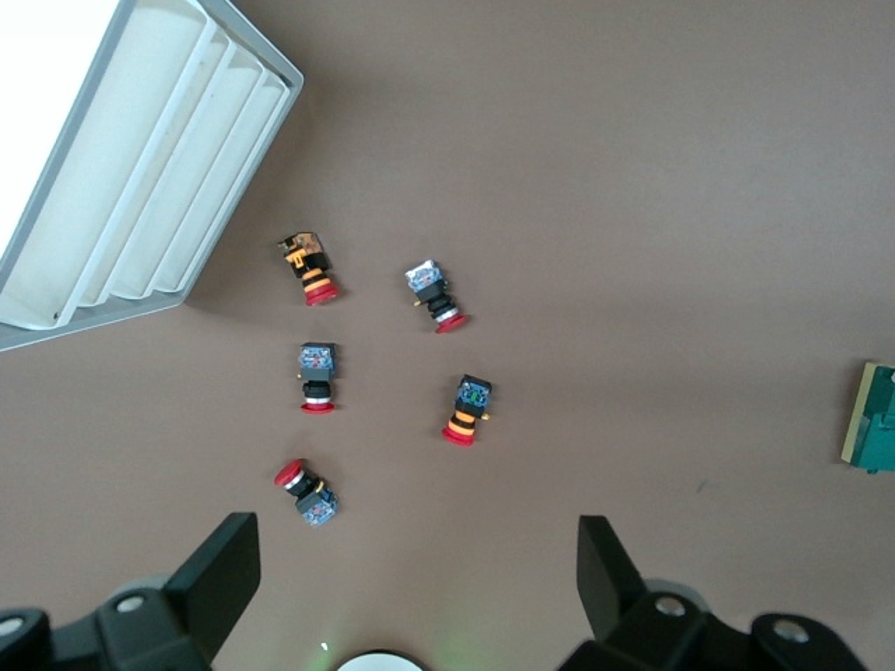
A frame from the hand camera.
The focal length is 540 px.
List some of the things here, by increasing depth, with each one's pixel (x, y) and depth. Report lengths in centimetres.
- small toy figure: [304, 252], 57.3 cm
- small toy figure: [425, 280], 58.1 cm
- small toy figure: [316, 361], 60.1 cm
- small toy figure: [471, 400], 60.3 cm
- small toy figure: [316, 502], 63.7 cm

